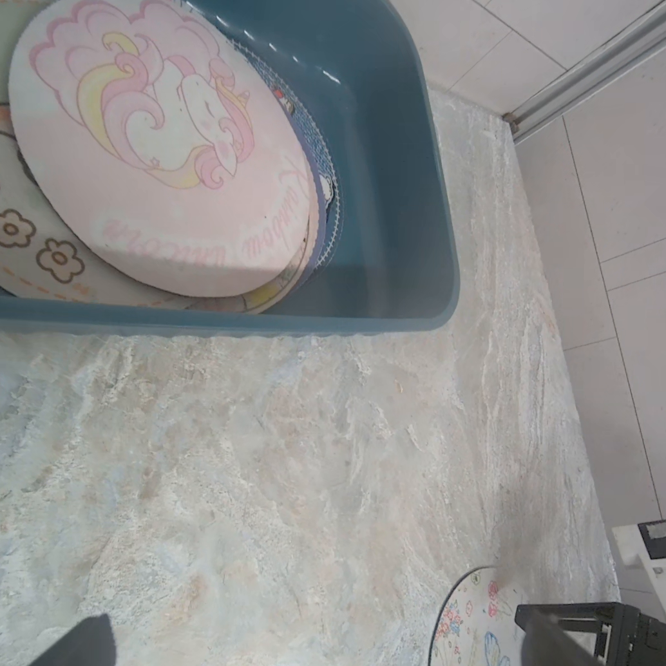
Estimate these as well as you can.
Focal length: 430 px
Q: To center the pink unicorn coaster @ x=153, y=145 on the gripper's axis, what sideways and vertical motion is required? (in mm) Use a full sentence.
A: In gripper coordinates, pointing the fingers straight at the pink unicorn coaster @ x=153, y=145 calls for a shift of 97 mm to the left and 87 mm up.
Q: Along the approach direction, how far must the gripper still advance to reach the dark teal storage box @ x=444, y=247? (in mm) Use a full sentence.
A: Depth-wise, along the approach, the dark teal storage box @ x=444, y=247 lies in front of the fingers by 265 mm.
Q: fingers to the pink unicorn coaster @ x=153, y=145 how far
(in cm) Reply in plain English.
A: Straight-line range from the fingertips to the pink unicorn coaster @ x=153, y=145: 25.2 cm.
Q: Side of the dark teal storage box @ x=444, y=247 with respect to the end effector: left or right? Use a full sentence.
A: From the hand's current position, the dark teal storage box @ x=444, y=247 is to the right.
